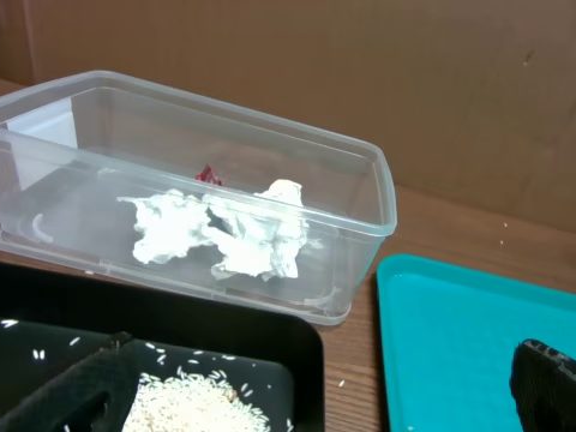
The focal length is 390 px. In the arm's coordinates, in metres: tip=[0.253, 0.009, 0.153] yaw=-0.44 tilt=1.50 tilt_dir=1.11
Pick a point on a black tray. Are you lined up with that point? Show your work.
Black tray: pixel (66, 306)
Spot straight below the gripper: below the picture
Gap right in the picture ≈ -0.136 m
Gap up in the picture ≈ 0.125 m
Picture right, in the arm's axes = (cos(yaw), sin(yaw)) = (cos(-0.44), sin(-0.44)) = (0.905, -0.426)
Picture up, in the arm's axes = (-sin(yaw), cos(yaw)) = (0.426, 0.905)
Move = gap right × picture right + gap up × picture up = -0.136 × (0.905, -0.426) + 0.125 × (0.426, 0.905) = (-0.070, 0.171) m
Target = tip + move = (0.253, 0.009) + (-0.070, 0.171) = (0.183, 0.180) m
Distance to move = √((-0.070)² + 0.171²) = 0.185 m
Lined up (within 0.02 m)? 0.185 ≥ 0.02, so no
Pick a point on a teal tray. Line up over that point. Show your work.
Teal tray: pixel (461, 313)
Spot straight below the gripper: below the picture
Gap right in the picture ≈ 0.189 m
Gap up in the picture ≈ 0.228 m
Picture right, in the arm's axes = (cos(yaw), sin(yaw)) = (cos(-0.44), sin(-0.44)) = (0.905, -0.426)
Picture up, in the arm's axes = (-sin(yaw), cos(yaw)) = (0.426, 0.905)
Move = gap right × picture right + gap up × picture up = 0.189 × (0.905, -0.426) + 0.228 × (0.426, 0.905) = (0.268, 0.126) m
Target = tip + move = (0.253, 0.009) + (0.268, 0.126) = (0.521, 0.135) m
Distance to move = √(0.268² + 0.126²) = 0.296 m
Lined up already (within 0.02 m)? 0.296 ≥ 0.02, so no
